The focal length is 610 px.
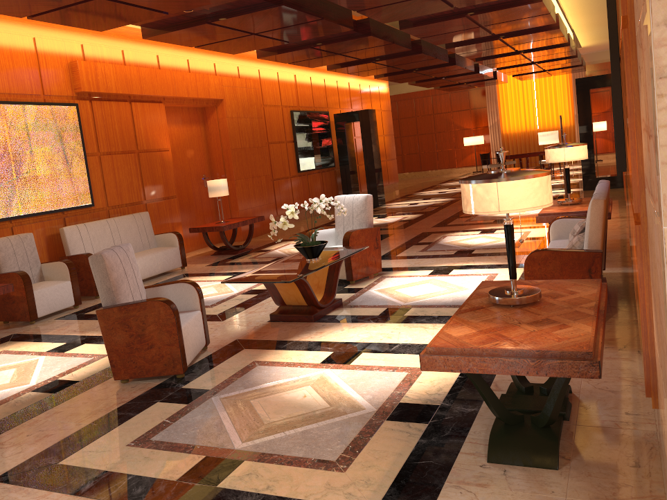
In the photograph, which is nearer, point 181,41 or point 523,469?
point 523,469

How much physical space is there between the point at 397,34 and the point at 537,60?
6.64 metres

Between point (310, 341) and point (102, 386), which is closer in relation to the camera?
point (102, 386)

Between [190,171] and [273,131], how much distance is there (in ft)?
8.82

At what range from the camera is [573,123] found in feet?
78.9

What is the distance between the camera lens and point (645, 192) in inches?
95.2

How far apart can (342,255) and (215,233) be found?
6.48 metres

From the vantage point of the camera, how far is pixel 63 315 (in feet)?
23.4

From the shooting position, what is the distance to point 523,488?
261 centimetres

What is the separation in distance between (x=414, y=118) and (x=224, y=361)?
23369 mm

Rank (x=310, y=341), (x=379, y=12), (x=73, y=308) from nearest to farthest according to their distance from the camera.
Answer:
1. (x=310, y=341)
2. (x=73, y=308)
3. (x=379, y=12)

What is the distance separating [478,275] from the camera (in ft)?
21.7

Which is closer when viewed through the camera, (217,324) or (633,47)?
(633,47)

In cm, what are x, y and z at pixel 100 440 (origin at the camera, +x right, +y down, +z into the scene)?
(-134, 110, 361)

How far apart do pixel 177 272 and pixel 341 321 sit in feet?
14.5

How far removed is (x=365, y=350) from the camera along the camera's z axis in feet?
15.2

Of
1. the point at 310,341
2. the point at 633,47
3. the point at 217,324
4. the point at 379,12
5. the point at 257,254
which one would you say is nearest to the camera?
the point at 633,47

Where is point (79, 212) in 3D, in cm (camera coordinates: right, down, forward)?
(-355, -52, 860)

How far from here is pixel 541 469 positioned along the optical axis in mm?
2734

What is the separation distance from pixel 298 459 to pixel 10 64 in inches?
270

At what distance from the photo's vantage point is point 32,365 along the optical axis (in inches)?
207

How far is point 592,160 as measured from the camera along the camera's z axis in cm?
1349

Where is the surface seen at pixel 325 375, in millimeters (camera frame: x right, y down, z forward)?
(-56, 849, 4200)
